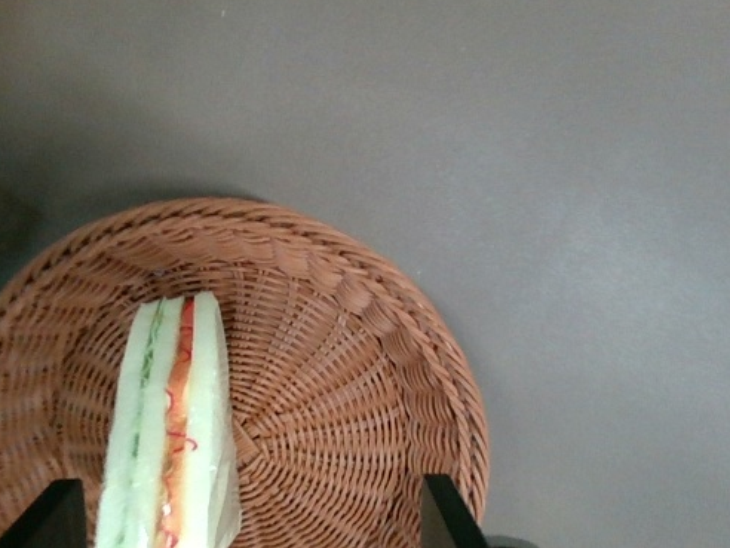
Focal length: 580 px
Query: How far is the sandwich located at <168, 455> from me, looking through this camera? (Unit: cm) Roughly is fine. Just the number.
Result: 26
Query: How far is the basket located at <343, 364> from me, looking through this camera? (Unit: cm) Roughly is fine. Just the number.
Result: 34
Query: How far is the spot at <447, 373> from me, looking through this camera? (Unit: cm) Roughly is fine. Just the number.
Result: 30
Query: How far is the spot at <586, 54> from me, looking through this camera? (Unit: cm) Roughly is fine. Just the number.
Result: 33
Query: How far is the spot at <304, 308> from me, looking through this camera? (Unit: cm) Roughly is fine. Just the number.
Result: 33
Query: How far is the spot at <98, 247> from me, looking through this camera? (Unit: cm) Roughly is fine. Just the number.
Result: 28
